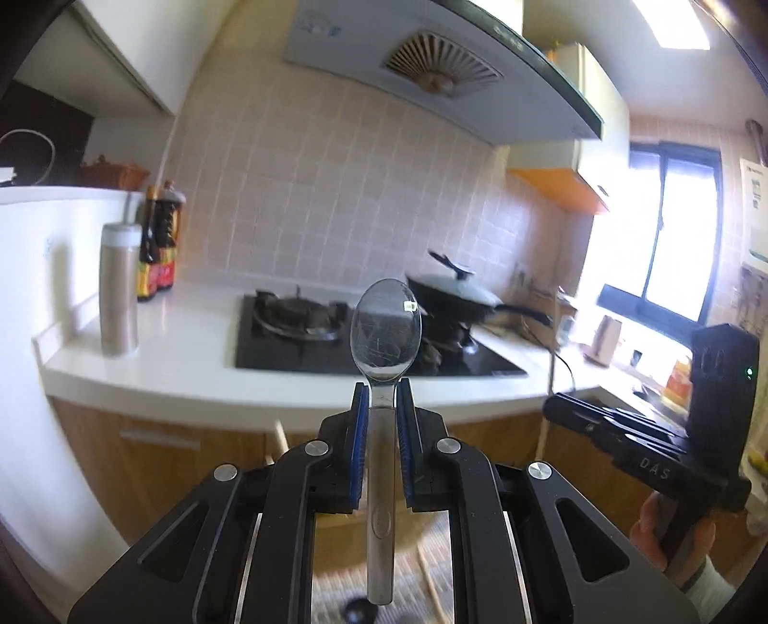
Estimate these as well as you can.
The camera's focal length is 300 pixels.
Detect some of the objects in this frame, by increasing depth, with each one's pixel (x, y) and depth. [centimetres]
1. dark sauce bottle: [149, 268], 49.5 cm
2. dark sauce bottle: [171, 202], 55.7 cm
3. black gas stove: [297, 333], 59.5 cm
4. black wok: [457, 299], 70.7 cm

